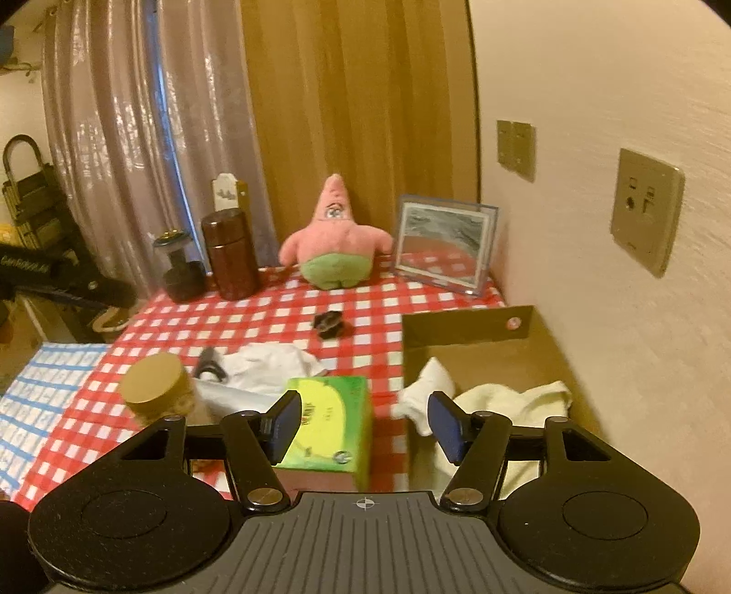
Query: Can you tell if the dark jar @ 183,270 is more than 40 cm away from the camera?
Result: Yes.
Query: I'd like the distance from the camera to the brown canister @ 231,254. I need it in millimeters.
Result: 705
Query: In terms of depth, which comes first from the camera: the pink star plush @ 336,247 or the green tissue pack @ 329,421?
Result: green tissue pack
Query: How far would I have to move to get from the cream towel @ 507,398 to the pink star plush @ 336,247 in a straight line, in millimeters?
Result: 445
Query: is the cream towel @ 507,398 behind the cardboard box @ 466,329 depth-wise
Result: No.
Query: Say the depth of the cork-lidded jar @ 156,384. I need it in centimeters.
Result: 33.7
